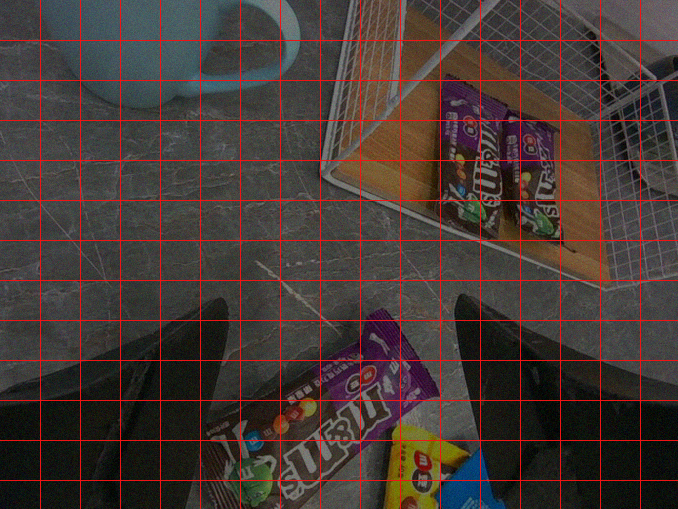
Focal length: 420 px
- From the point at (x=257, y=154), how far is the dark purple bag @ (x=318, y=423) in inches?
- 6.3 inches
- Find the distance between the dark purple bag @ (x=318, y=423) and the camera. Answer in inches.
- 8.2 inches
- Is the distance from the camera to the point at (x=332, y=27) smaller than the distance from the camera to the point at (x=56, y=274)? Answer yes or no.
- no
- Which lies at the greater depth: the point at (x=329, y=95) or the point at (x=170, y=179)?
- the point at (x=329, y=95)
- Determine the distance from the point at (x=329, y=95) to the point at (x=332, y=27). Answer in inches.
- 2.6 inches
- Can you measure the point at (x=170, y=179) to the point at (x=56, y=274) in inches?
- 2.9 inches
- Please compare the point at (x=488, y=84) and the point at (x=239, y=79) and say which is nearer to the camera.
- the point at (x=239, y=79)
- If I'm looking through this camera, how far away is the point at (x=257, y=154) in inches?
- 10.2 inches
